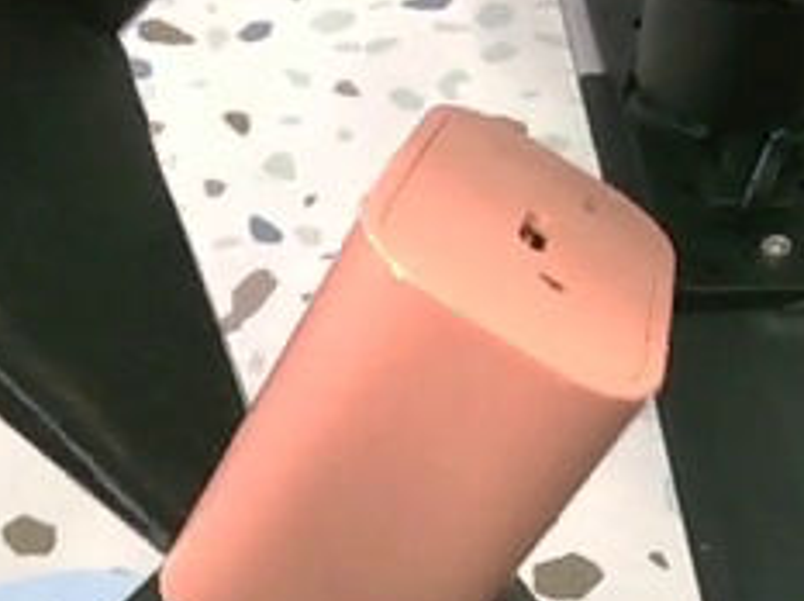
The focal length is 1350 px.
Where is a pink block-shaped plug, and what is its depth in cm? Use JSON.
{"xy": [433, 405], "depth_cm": 10.2}
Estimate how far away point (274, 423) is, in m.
0.11
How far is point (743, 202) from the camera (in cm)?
44.7
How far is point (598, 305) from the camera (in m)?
0.10
